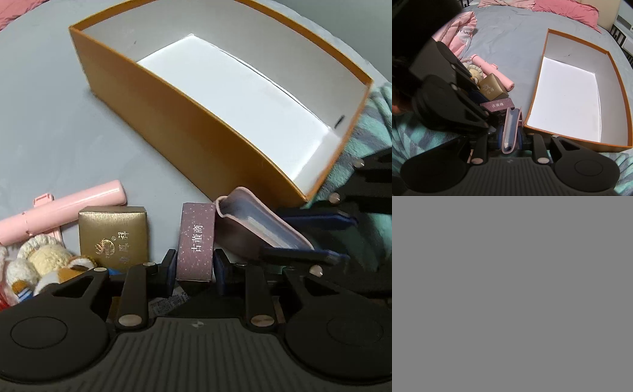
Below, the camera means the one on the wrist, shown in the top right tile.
Input: Let me know the depth of the point at (562,111).
Output: approx. 265 mm
Input: How far into the scene is the point at (475,151), counting from the camera?
Output: approx. 64 mm
Input: Looking at this photo, what's the depth of the point at (496,25)?
Output: approx. 532 mm
Input: Along the camera's viewing axis, how much farther is the point at (547,67) than the point at (549,32)?
Output: approx. 70 mm
Input: Along the viewing direction, how far away is the point at (546,71)?
Output: approx. 328 mm
Input: How far is the point at (498,87) from where the picture was taken?
Output: approx. 244 mm
Input: Length of the straight line joining the point at (496,25) and the point at (549,32)?
Output: approx. 403 mm
